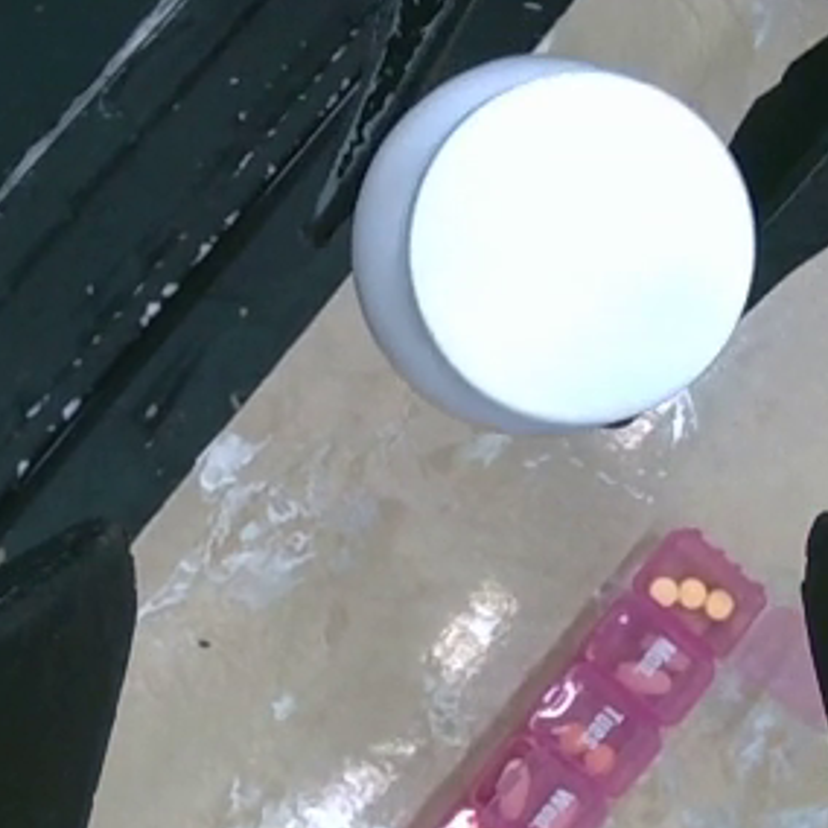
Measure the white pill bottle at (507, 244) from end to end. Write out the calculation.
Real size ≈ 4.8 cm
Opposite edges: (354, 244), (753, 244)
Size in pixels = 753 - 354 = 399 px
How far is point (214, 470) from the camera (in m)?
0.376
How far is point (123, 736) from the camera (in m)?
0.364
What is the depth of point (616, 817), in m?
0.385
